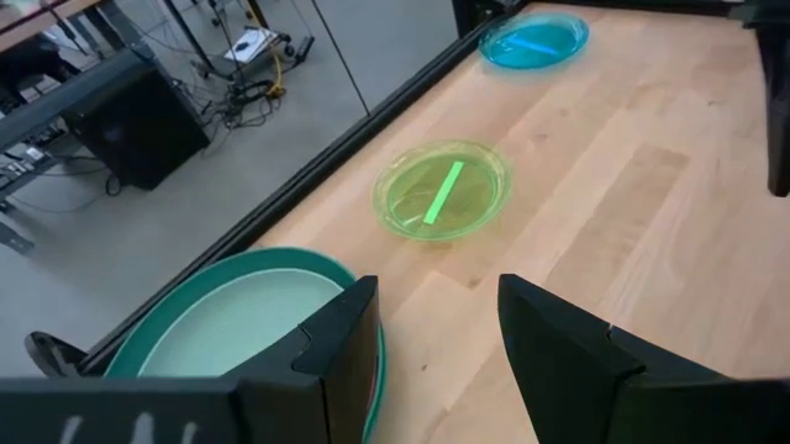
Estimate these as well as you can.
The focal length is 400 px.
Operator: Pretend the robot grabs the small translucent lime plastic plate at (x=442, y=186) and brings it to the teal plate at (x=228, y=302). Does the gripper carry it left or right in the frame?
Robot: left
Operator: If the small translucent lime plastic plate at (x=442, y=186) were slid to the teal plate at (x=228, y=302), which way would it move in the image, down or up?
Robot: down
